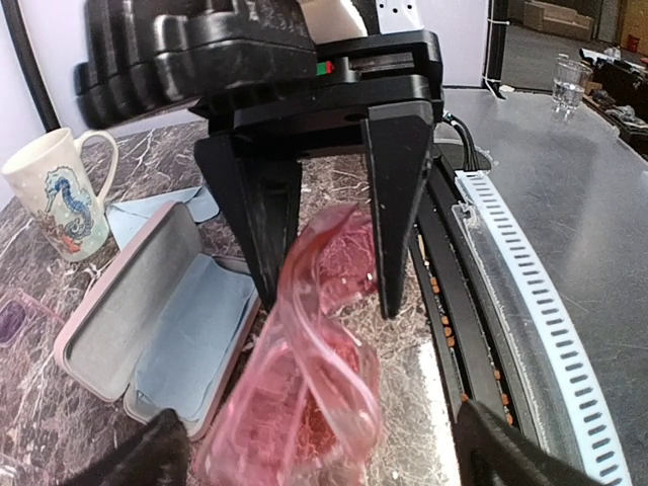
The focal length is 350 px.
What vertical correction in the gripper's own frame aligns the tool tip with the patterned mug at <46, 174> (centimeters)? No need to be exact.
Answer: Up: 4 cm.
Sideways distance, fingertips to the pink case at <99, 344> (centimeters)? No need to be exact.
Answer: Left: 15 cm.
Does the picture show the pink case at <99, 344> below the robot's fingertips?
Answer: No.
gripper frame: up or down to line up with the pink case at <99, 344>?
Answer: Down.
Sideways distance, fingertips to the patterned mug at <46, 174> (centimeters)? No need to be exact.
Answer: Left: 27 cm.
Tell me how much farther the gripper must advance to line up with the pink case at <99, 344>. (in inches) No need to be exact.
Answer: ~3 in.
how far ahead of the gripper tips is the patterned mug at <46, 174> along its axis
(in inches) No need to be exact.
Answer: ~8 in.
